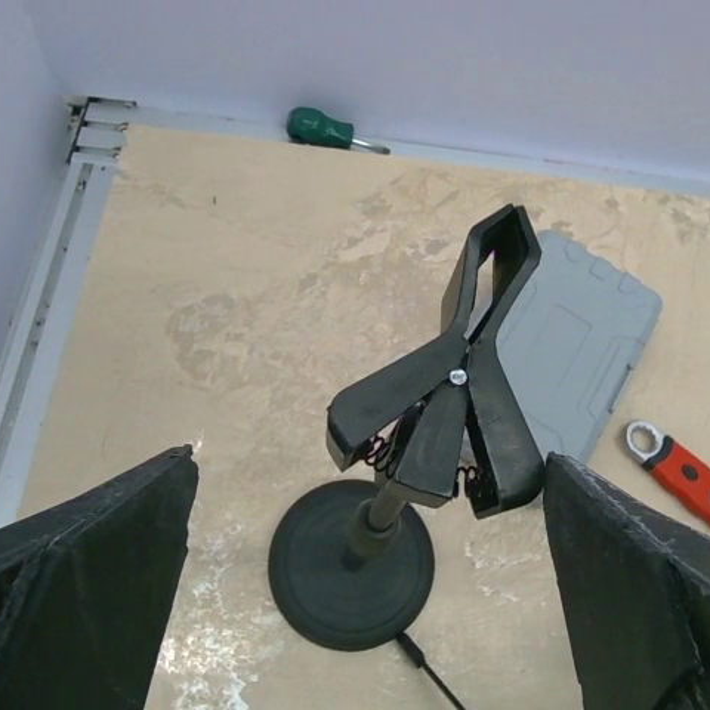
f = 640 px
Prompt: State whether the red wrench located at (x=707, y=496) appears left or right of the gripper. Return JSON.
Response: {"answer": "right"}

Prompt: Give the along-axis distance from the fingertip plane to the red wrench located at (x=707, y=496). (Unit: mm) Return JSON.
Response: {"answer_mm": 155}

